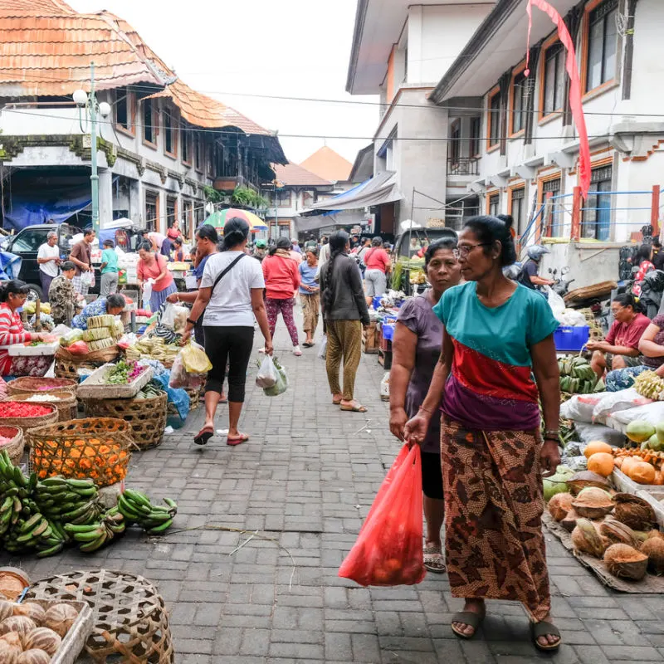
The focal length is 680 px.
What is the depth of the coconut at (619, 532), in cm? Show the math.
Edge pixels: (600, 524), (639, 544)
Real size ≈ 25.8 cm
Apparent size = sqrt((639 - 600)^2 + (544 - 524)^2) = 44 px
Depth = focal length * real size / apparent size = 680 * 25.8 / 44 = 398.7 cm
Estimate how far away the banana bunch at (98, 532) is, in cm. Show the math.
Edge pixels: (72, 540), (125, 522)
Real size ≈ 33.1 cm
Apparent size = sqrt((125 - 72)^2 + (540 - 522)^2) = 56 px
Depth = focal length * real size / apparent size = 680 * 33.1 / 56 = 401.9 cm
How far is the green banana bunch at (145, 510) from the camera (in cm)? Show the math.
Edge pixels: (117, 499), (176, 514)
Real size ≈ 38.1 cm
Apparent size = sqrt((176 - 117)^2 + (514 - 499)^2) = 61 px
Depth = focal length * real size / apparent size = 680 * 38.1 / 61 = 424.7 cm
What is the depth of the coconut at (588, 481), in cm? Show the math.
Edge pixels: (566, 484), (608, 480)
Real size ≈ 29.9 cm
Apparent size = sqrt((608 - 566)^2 + (484 - 480)^2) = 42 px
Depth = focal length * real size / apparent size = 680 * 29.9 / 42 = 484.1 cm
